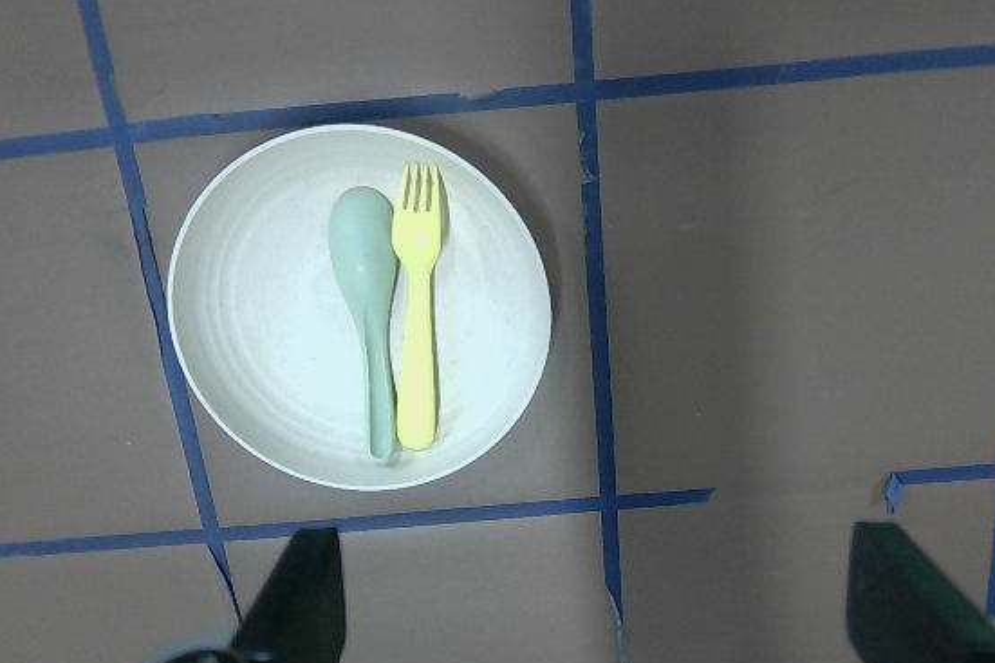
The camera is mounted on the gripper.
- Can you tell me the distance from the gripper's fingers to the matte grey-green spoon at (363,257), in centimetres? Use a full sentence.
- From the end effector fingertips to the matte grey-green spoon at (363,257) it is 30.4 centimetres.
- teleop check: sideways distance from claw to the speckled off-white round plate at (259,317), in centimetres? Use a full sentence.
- In the left-right direction, the speckled off-white round plate at (259,317) is displaced from the claw by 16.7 centimetres to the left.
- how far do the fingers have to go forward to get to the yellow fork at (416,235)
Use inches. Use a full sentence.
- Ignoring sideways offset, the yellow fork at (416,235) is ahead of the fingertips along the tool axis by 11.1 inches.
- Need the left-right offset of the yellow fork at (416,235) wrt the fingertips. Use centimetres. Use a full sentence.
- Measured sideways from the fingers, the position of the yellow fork at (416,235) is 7.7 centimetres to the left.
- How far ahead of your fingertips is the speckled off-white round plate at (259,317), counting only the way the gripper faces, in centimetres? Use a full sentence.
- Depth-wise, along the approach, the speckled off-white round plate at (259,317) lies in front of the fingers by 30.1 centimetres.
